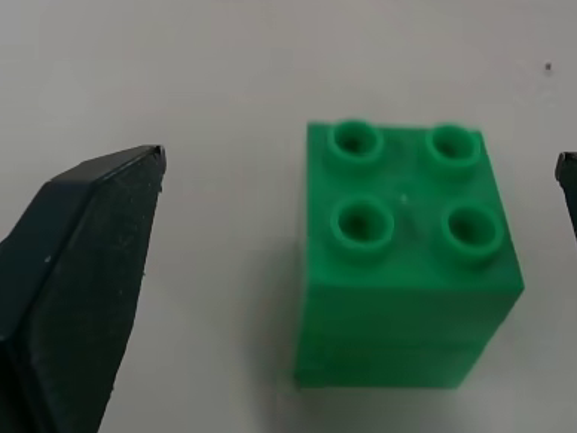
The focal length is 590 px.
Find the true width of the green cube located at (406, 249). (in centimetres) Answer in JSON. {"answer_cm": 3.3}
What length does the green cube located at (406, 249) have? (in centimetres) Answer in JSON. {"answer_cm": 4.9}
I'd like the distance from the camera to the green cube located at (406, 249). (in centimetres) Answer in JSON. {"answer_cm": 9.2}
